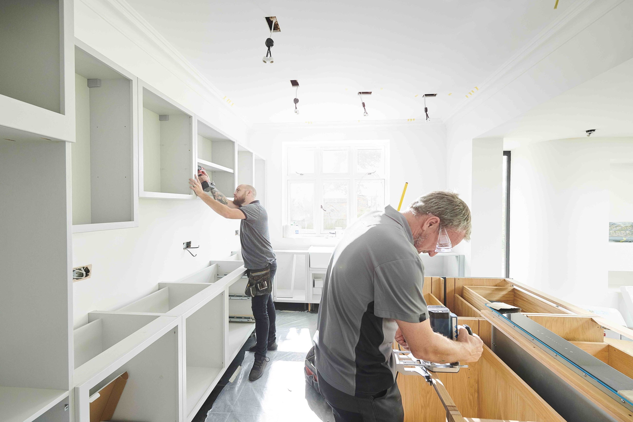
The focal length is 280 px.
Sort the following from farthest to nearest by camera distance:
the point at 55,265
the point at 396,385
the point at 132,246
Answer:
the point at 132,246, the point at 396,385, the point at 55,265

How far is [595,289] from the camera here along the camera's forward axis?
3.42 meters

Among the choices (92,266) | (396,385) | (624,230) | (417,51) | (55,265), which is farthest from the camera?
(624,230)

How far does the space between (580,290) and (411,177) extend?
2505 millimetres

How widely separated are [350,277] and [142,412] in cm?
150

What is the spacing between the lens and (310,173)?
15.1 ft

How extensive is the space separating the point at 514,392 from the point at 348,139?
3.62 metres

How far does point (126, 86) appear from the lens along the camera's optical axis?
4.74ft

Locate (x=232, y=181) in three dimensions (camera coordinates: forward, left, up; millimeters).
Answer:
(2803, 849, 297)

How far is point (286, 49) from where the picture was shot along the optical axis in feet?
7.14

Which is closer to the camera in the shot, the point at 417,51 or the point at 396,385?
the point at 396,385

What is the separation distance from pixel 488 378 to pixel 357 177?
3.37 m

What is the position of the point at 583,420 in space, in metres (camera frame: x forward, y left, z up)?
(1.11, -1.08, -0.85)

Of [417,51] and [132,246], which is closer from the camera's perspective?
[132,246]

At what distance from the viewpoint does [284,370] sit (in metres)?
2.41

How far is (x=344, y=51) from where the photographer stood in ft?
7.22

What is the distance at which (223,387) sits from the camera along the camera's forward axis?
217 centimetres

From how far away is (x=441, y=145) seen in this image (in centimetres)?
414

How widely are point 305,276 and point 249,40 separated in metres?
3.12

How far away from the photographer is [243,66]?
8.05 ft

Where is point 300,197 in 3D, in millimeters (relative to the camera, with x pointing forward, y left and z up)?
(4629, 271, 220)

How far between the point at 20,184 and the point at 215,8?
153 cm
